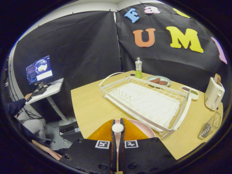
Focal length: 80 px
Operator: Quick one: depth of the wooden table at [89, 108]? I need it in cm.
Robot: about 36 cm
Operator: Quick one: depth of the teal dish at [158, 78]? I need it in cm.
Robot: about 66 cm
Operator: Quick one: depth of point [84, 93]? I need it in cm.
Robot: about 51 cm
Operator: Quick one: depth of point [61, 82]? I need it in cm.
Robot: about 80 cm
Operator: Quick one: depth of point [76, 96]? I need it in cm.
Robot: about 48 cm
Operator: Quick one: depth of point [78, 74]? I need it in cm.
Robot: about 96 cm
